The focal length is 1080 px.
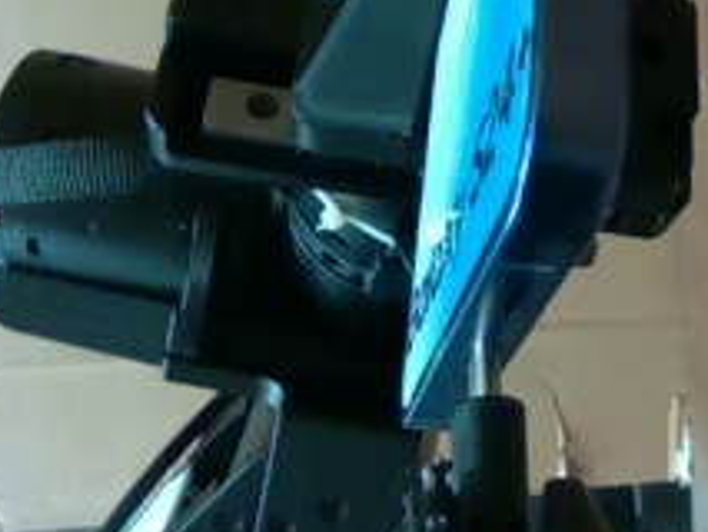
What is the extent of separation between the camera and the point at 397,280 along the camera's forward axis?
0.251 metres

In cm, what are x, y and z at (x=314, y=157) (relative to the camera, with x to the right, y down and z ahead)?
(-0.7, -2.0, 20.2)

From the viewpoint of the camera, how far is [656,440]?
0.892 meters

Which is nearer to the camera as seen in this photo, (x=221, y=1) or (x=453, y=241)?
(x=453, y=241)

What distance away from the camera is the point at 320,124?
0.183 m

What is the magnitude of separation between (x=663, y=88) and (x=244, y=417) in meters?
0.159

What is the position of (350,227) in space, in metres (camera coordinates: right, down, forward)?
(0.000, -0.008, 0.233)

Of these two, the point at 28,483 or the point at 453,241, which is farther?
the point at 28,483

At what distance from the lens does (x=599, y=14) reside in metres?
0.080

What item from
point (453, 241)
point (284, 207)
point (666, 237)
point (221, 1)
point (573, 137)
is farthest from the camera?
point (666, 237)

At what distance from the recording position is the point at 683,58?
209 mm

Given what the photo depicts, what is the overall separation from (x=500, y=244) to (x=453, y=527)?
0.022 meters

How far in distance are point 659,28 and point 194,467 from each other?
0.609ft

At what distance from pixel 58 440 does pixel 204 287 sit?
2.385ft

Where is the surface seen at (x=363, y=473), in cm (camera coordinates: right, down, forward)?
(0.4, 5.0, 27.4)

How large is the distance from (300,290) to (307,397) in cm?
2.7

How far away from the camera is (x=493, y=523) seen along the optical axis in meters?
0.084

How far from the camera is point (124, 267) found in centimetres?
27.3

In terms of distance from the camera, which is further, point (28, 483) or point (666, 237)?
point (28, 483)

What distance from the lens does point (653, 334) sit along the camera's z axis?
34.54 inches

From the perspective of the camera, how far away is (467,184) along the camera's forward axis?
10.6 cm

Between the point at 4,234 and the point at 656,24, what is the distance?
6.31 inches

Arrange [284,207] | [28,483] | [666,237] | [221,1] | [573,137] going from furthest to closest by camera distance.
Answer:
[28,483]
[666,237]
[284,207]
[221,1]
[573,137]
